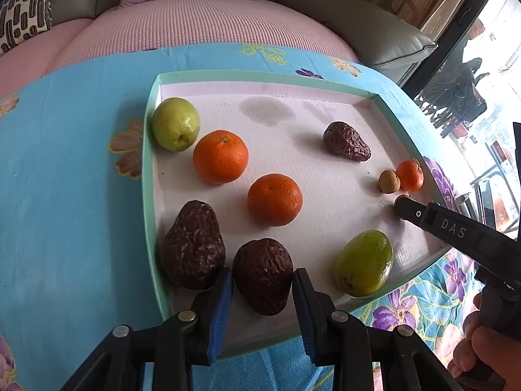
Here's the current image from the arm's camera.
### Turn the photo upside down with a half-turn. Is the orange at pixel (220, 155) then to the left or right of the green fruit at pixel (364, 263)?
right

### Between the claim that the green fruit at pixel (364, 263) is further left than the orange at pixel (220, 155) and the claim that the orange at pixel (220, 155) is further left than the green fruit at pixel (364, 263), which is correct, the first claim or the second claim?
the second claim

